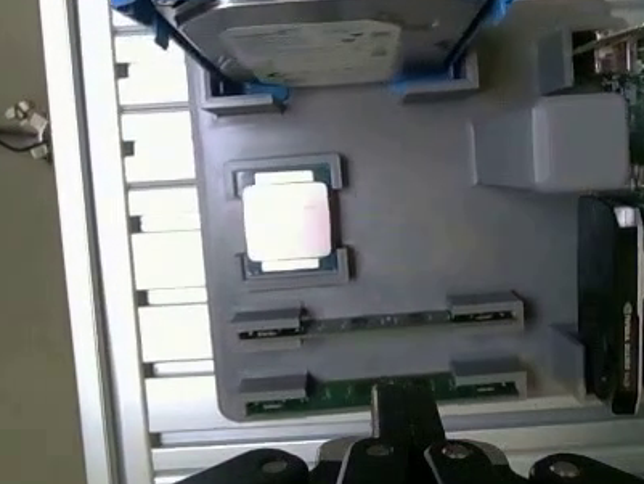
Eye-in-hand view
Find the distance between the ram at [325, 396] and the camera. Answer in millimeters.
Answer:
324 mm
Estimate the real-world distance between the ram at [325, 396] and the spot at [172, 145]. Answer in millimeters.
Answer:
152 mm
how far away is the grey tray at [403, 224] from the camera in this shot
Answer in millimeters.
Answer:
327 mm
What's the distance to the spot at [423, 68] from the camera position? Answer in millimeters.
Answer:
282 mm
Camera distance of the spot at [283, 270]? Answer in millimeters.
Answer:
321 mm
From the camera, how far is the spot at [68, 251]? Answer in millimeters.
Answer:
345 mm
What distance separates the spot at [172, 145] from the camera? Answer in millimeters.
Answer:
336 mm
